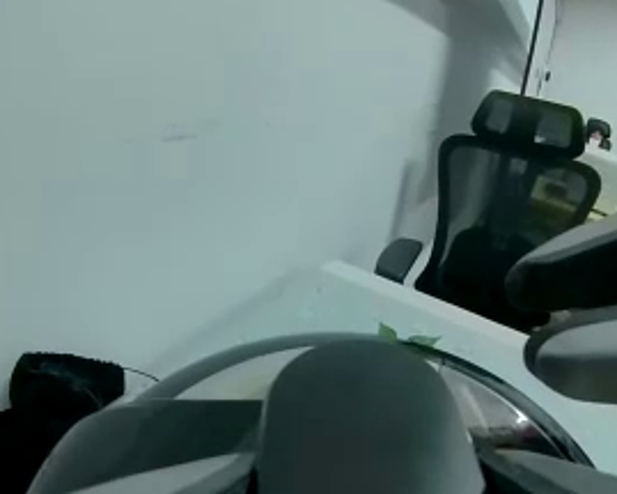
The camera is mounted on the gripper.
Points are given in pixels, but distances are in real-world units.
how far between the point at (466, 74) and the point at (519, 212)
810 mm
I'd like the distance from the camera to the point at (473, 221).
1037 mm
Could you estimate how far the point at (191, 1) is from the camera?
403 mm
